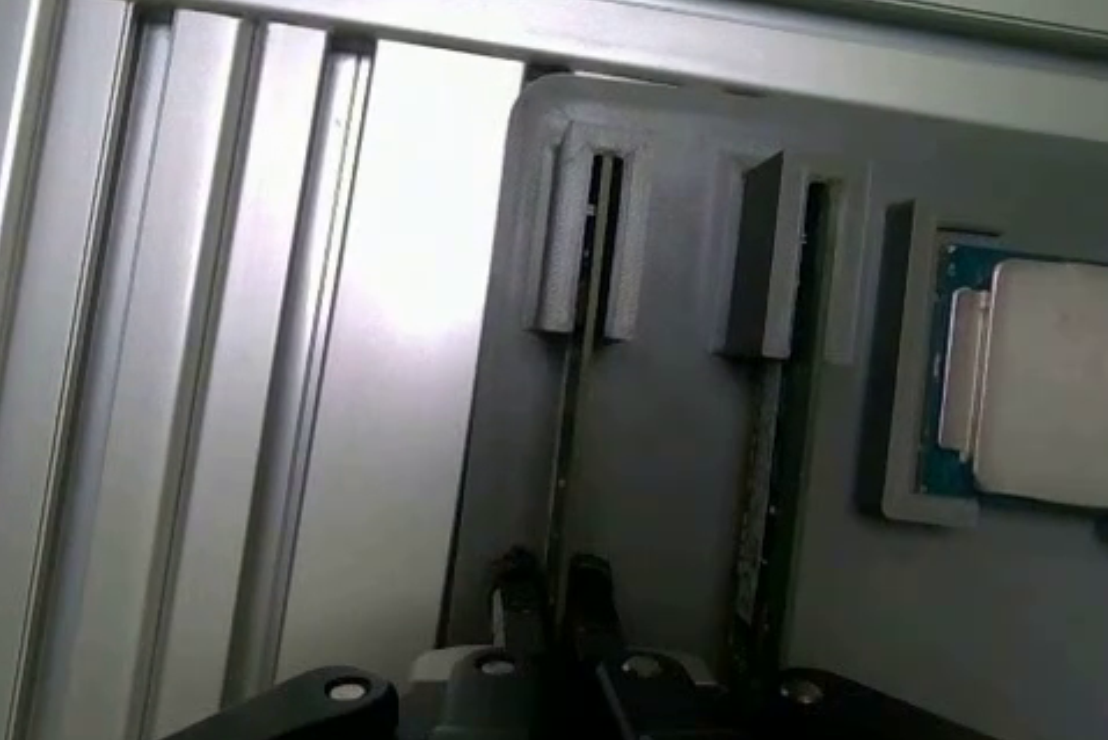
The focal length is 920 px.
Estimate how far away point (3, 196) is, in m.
0.178
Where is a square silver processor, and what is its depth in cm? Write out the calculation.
Location: (1079, 395)
Edges: (1068, 503), (1092, 265)
Apparent size = √((1092 − 1068)² + (503 − 265)²) = 239 px
Actual size ≈ 4.2 cm
Distance from the camera = focal length × actual size / apparent size = 920 × 4.2 / 239 = 16.2 cm
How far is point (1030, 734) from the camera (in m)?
0.169
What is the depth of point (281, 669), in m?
0.174
